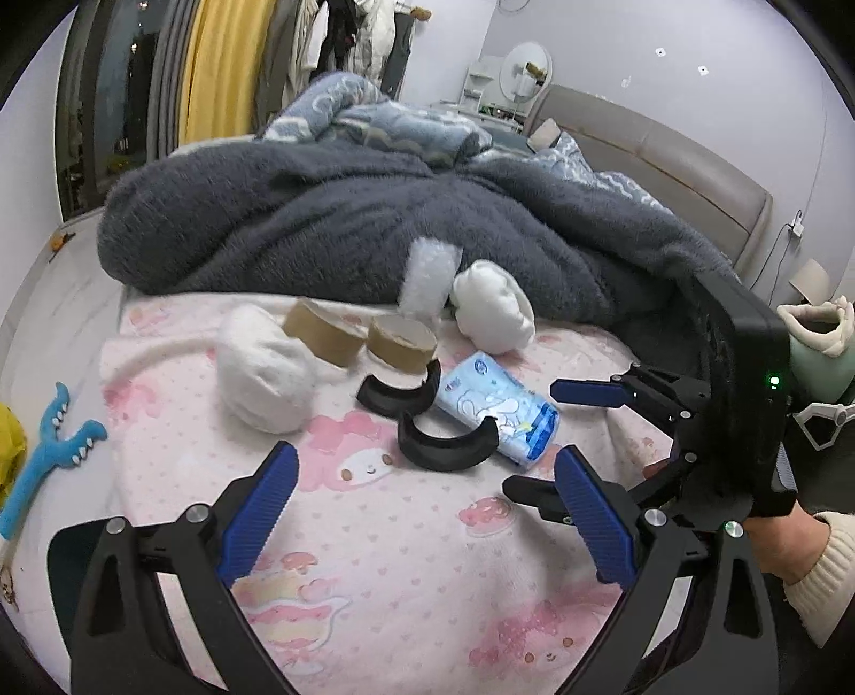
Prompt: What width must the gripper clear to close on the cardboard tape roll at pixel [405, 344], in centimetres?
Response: Something like 4.5 cm.

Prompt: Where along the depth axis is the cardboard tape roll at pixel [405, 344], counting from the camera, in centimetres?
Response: 21.1 cm from the camera.

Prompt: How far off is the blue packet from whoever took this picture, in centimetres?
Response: It's 20.3 cm away.

